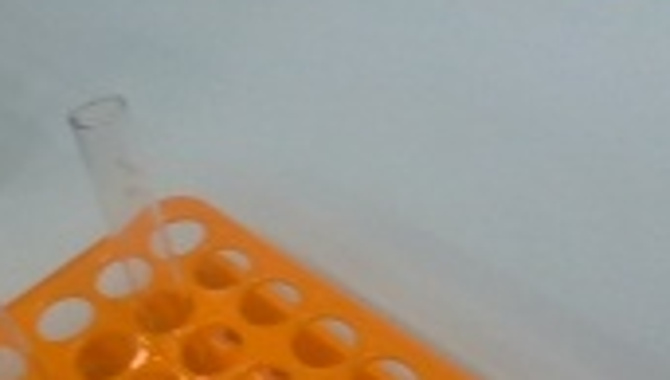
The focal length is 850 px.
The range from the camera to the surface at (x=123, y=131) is 21.4 centimetres.
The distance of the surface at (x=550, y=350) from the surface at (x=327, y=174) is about 12.4 centimetres.
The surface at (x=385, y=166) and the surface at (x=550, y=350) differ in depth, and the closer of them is the surface at (x=550, y=350).
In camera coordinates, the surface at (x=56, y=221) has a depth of 36.2 centimetres.
